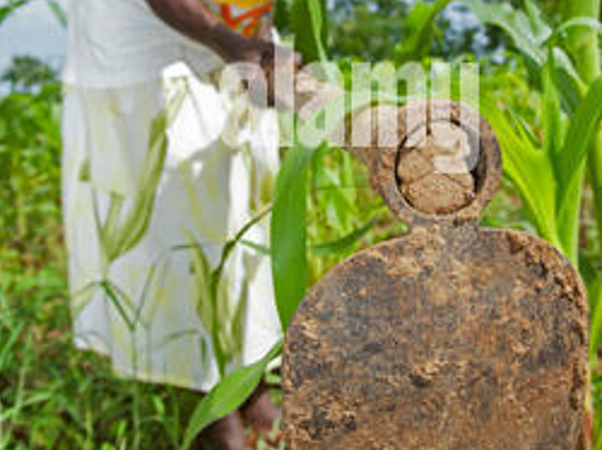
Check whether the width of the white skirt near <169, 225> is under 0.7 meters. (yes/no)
yes
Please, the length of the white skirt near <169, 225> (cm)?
about 47.3 centimeters
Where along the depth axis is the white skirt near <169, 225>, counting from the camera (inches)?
about 63.1 inches
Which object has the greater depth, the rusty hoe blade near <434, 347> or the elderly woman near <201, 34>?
the elderly woman
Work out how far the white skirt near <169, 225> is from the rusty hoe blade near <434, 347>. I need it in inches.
about 35.7 inches
